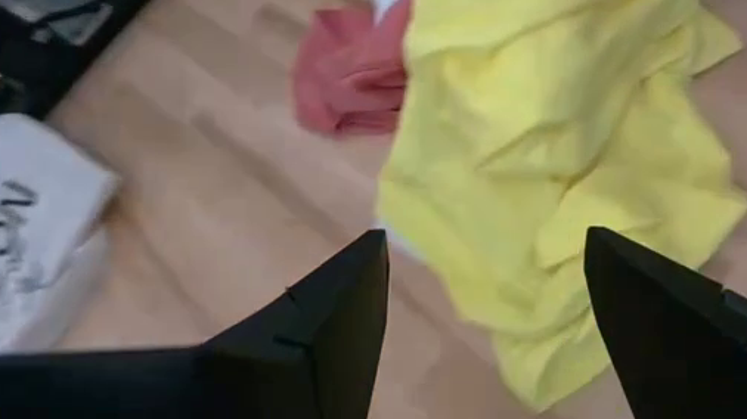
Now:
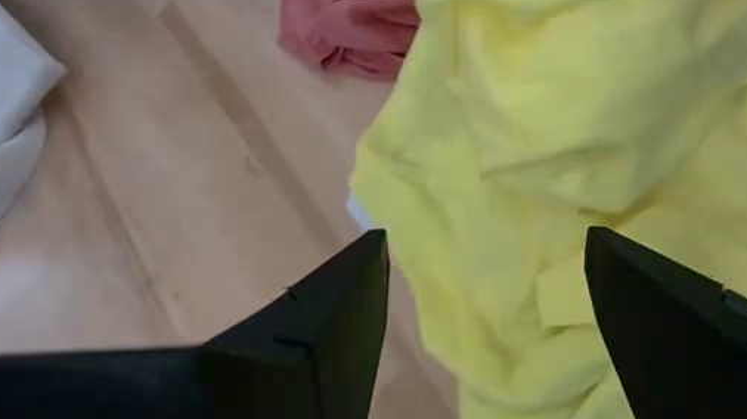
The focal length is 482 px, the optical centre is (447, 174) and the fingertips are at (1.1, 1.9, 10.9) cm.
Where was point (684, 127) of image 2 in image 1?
[607, 108]
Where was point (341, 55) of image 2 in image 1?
[350, 119]
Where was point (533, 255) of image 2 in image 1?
[526, 221]
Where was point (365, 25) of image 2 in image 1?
[366, 92]
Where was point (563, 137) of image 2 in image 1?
[525, 122]
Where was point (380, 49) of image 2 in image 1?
[380, 108]
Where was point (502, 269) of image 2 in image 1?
[507, 238]
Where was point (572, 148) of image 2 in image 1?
[532, 128]
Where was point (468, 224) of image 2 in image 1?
[473, 214]
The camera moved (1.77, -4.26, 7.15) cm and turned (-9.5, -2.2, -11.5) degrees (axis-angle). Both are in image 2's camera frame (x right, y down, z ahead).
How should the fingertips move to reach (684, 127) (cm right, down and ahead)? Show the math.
Same point in image 1: (607, 108)
Lens distortion: small
With the camera's turn undone = (607, 108) rotated by (9.5, 2.2, 11.5) degrees = (652, 60)
Disparity in y = 60 − 127 = -67 px
Pixels from centre = 60 − 174 = -114 px
Depth = (focal length × move down − pixels from centre × move ahead) / disparity = (482 × (-4.26) − (-114) × 7.15) / (-67) = (-2053.32 − (-815.1)) / (-67) = -1238.22 / (-67) = 18.5 cm
Right of the camera = (x − centre x) × depth / focal length = (684 − 447) × 18.5 / 482 = 9.1 cm
Down from the camera = (y − centre y) × depth / focal length = (127 − 174) × 18.5 / 482 = -1.8 cm
From the fingertips = (right, down, depth) − fingertips = (9.1, -1.8, 18.5) − (1.1, 1.9, 10.9) = (8.0, -3.7, 7.6) cm
Between the fingers? no
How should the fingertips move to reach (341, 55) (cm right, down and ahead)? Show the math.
Same point in image 1: (350, 119)
Lens distortion: small
With the camera's turn undone = (350, 119) rotated by (9.5, 2.2, 11.5) degrees = (387, 20)
Disparity in x = 387 − 341 = 46 px
Pixels from centre = 387 − 447 = -60 px
Depth = (focal length × move right − pixels from centre × move ahead) / disparity = (482 × 1.77 − (-60) × 7.15) / 46 = (853.14 − (-429)) / 46 = 1282.14 / 46 = 27.9 cm
Right of the camera = (x − centre x) × depth / focal length = (341 − 447) × 27.9 / 482 = -6.1 cm
Down from the camera = (y − centre y) × depth / focal length = (55 − 174) × 27.9 / 482 = -6.9 cm
From the fingertips = (right, down, depth) − fingertips = (-6.1, -6.9, 27.9) − (1.1, 1.9, 10.9) = (-7.2, -8.8, 17.0) cm
Between the fingers? no
